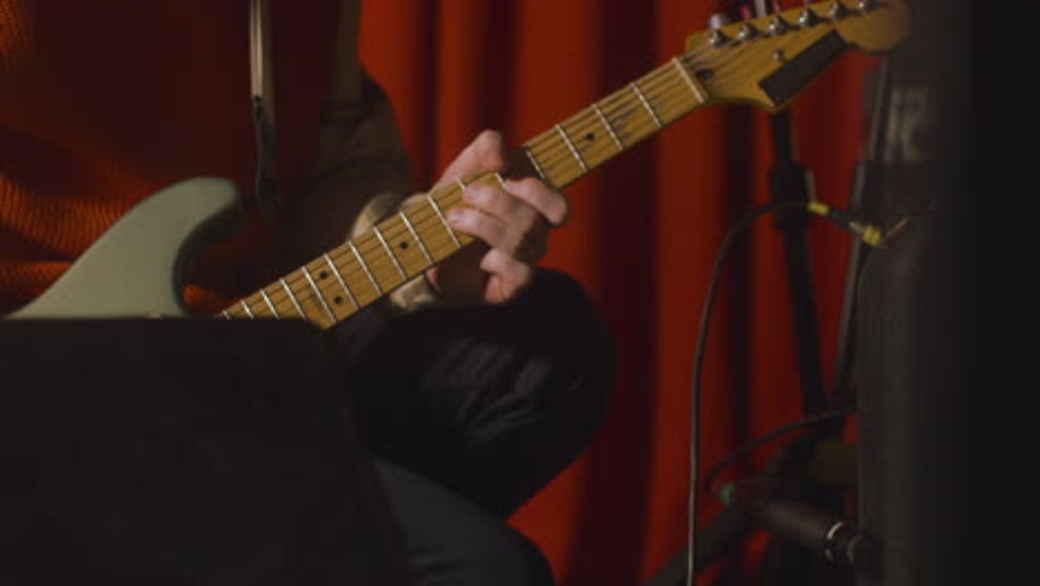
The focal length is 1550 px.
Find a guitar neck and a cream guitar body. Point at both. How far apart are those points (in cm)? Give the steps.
Guitar neck: at (430, 225), depth: about 116.9 cm
Cream guitar body: at (143, 256), depth: about 111.8 cm
Offset in the image plane: about 20.5 cm
Depth offset = 116.9 - 111.8 = 5.1 cm
Distance = sqrt(offset in the image plane^2 + depth offset^2) = sqrt(20.5^2 + 5.1^2) = 21.1 cm
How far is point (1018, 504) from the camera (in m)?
0.657
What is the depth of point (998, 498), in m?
0.658
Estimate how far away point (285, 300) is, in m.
1.148
